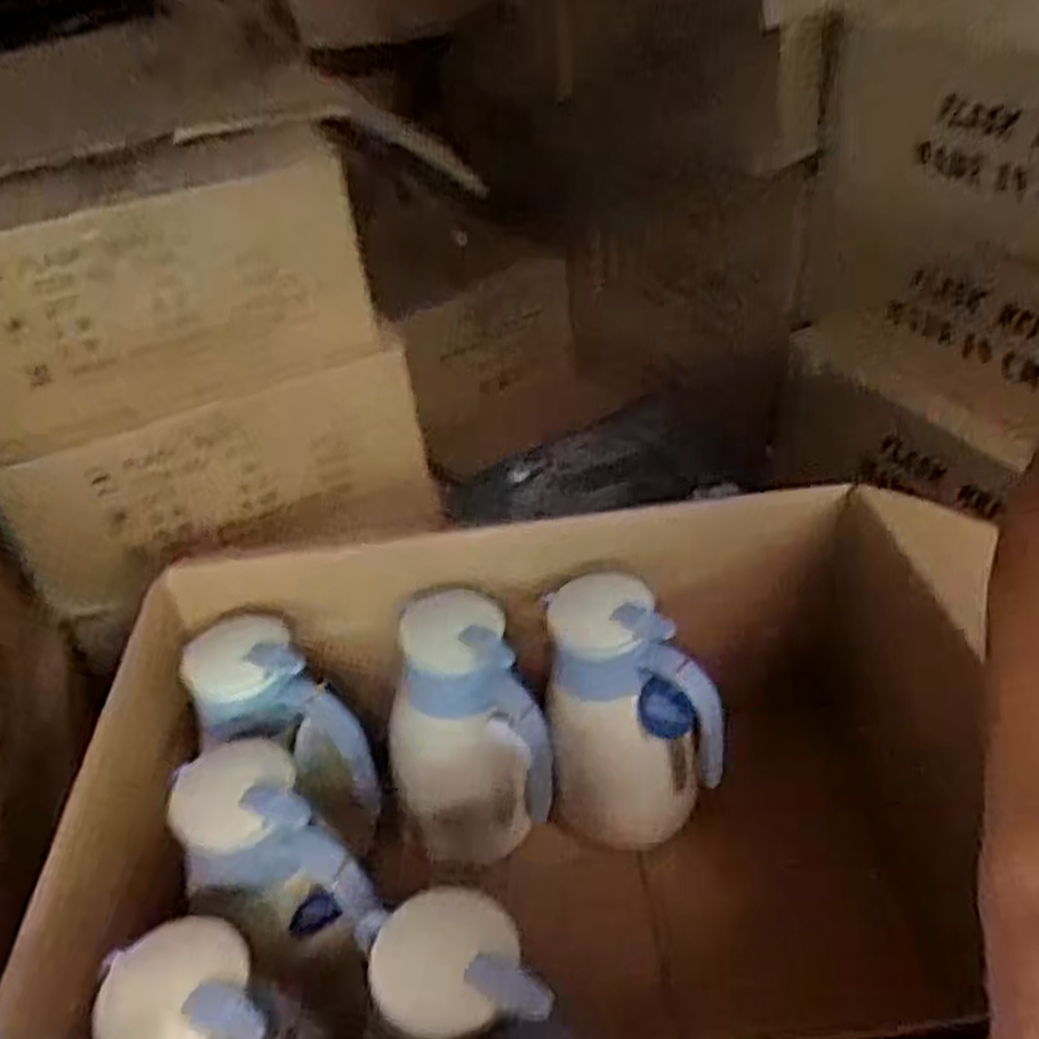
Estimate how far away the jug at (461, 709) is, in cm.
84.3
